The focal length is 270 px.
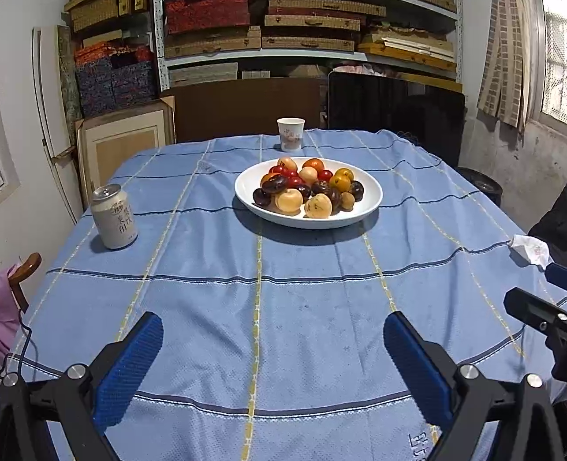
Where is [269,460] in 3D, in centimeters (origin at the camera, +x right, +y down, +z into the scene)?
(-0.9, 17.7, 15.3)

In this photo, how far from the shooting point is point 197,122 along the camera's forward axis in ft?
4.54

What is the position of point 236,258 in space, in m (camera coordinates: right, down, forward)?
(-0.064, 0.038, 0.359)

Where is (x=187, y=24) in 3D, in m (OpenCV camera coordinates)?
(-0.475, -1.057, 1.026)

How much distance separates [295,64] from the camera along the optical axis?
139.3 cm

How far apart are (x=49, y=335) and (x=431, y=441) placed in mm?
428

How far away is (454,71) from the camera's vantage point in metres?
1.35

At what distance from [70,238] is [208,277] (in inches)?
11.77

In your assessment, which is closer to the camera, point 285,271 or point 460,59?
point 285,271

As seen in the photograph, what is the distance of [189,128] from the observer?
1390 millimetres

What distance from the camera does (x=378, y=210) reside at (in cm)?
46.7

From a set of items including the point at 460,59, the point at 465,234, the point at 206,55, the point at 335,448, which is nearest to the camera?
the point at 335,448

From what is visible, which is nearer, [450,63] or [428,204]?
[428,204]

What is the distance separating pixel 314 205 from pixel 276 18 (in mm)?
1341

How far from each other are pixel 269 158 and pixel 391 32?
4.844 ft

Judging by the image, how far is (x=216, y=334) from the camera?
26.0cm

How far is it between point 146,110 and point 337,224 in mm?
1388

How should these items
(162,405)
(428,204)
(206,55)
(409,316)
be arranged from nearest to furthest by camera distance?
(162,405)
(409,316)
(428,204)
(206,55)

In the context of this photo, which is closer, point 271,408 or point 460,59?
point 271,408

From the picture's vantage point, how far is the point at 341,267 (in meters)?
0.35

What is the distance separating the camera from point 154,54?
3.961 ft

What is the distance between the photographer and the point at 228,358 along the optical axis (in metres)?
0.24

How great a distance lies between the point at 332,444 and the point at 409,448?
0.07m
